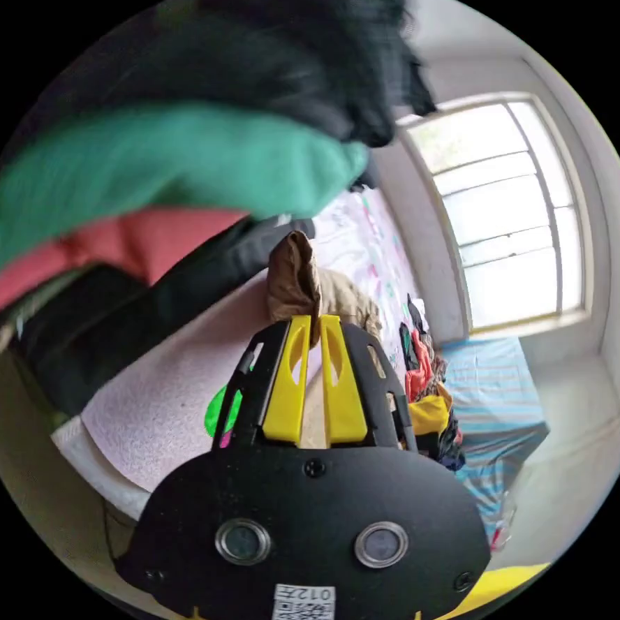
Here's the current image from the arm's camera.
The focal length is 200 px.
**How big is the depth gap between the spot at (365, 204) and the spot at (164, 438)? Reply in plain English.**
Estimated 89.2 centimeters.

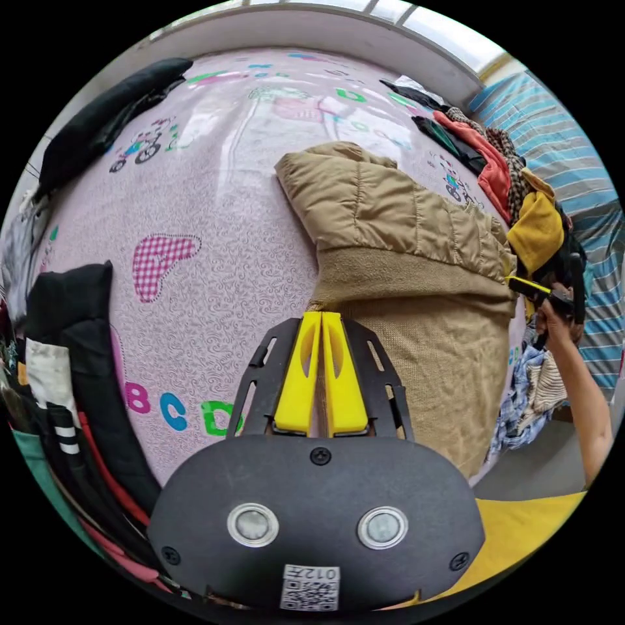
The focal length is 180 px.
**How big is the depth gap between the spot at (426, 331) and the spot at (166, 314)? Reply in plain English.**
Estimated 6.7 centimeters.

